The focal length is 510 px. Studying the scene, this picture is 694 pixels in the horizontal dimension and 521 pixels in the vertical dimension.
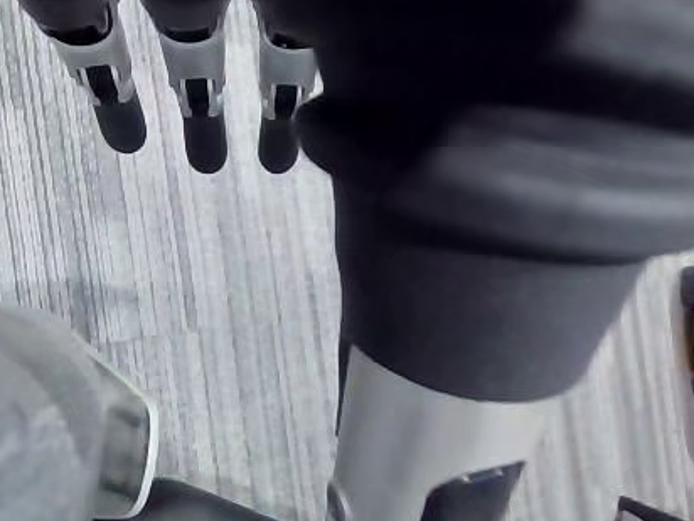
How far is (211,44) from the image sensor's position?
12.4cm

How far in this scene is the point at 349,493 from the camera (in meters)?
0.09

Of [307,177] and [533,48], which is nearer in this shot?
[533,48]

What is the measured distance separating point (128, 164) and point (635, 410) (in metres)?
0.92

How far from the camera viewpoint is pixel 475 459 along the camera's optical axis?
0.08m

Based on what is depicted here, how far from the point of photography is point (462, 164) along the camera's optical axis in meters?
0.06

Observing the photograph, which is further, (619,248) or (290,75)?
(290,75)

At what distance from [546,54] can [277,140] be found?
115 millimetres

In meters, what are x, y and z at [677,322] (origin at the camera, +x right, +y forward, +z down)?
(0.645, 1.071, 0.121)

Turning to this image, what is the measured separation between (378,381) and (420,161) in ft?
0.12

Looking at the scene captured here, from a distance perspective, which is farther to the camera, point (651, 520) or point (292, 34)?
point (651, 520)

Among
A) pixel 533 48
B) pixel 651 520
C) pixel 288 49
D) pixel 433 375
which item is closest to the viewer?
pixel 533 48

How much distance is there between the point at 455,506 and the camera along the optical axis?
0.282 ft

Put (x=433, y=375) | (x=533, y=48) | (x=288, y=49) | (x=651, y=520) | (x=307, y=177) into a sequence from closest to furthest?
(x=533, y=48) → (x=433, y=375) → (x=288, y=49) → (x=307, y=177) → (x=651, y=520)

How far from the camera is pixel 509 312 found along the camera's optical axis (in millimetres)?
67

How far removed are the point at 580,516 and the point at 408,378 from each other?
90.3cm

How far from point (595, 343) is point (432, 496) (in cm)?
3.5

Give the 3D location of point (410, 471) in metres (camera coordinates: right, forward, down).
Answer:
(0.010, 0.083, 0.033)

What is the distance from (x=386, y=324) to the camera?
0.239 feet

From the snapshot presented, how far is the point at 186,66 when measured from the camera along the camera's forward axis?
0.441 ft

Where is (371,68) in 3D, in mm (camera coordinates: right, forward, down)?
(3, 58, -22)

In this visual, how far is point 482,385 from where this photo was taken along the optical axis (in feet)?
0.24

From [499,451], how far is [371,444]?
0.02 m
